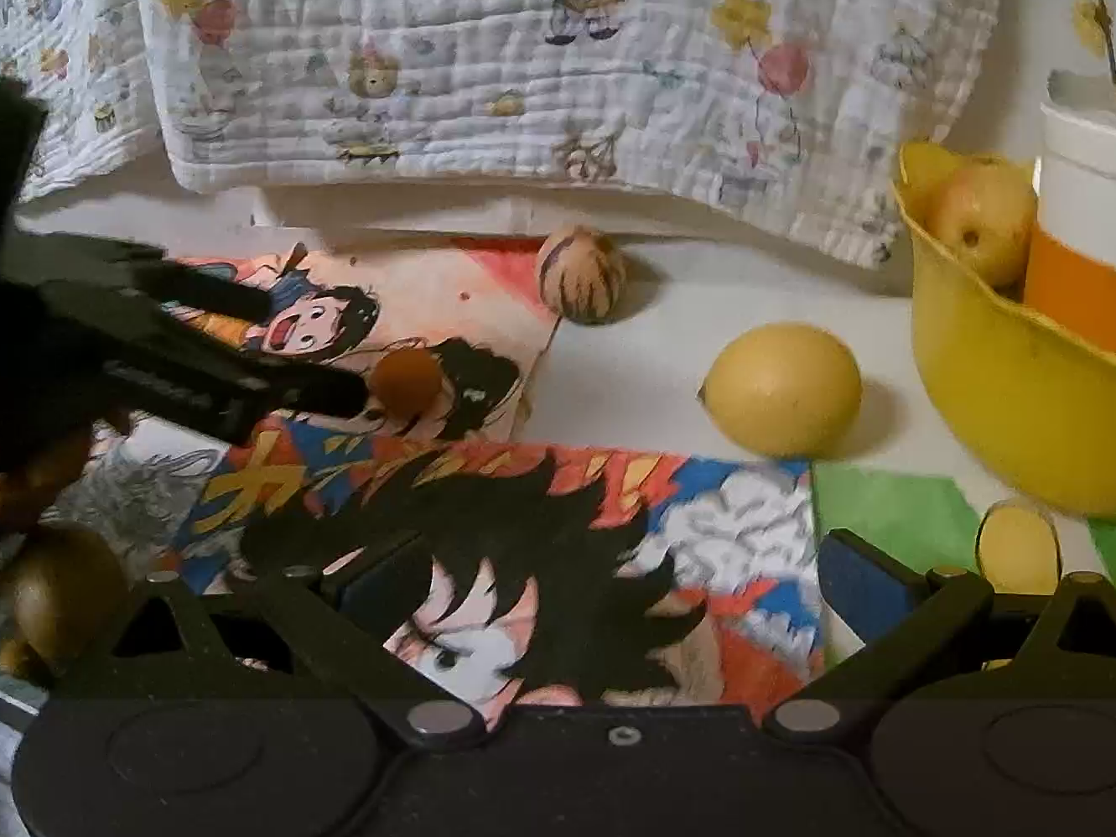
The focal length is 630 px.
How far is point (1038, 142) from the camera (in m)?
0.274
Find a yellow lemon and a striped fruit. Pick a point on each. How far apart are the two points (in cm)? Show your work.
Yellow lemon: pixel (783, 387), depth ≈ 23.0 cm
Striped fruit: pixel (578, 270), depth ≈ 32.2 cm
Gap across the image ≈ 10.3 cm
Depth gap = 32.2 - 23.0 = 9.2 cm
Distance = √(gap across the image² + depth gap²) = √(10.3² + 9.2²) = 13.8 cm
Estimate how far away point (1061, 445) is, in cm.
18.7
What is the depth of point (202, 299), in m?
0.243
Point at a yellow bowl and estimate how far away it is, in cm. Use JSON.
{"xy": [1086, 429], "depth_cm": 17.3}
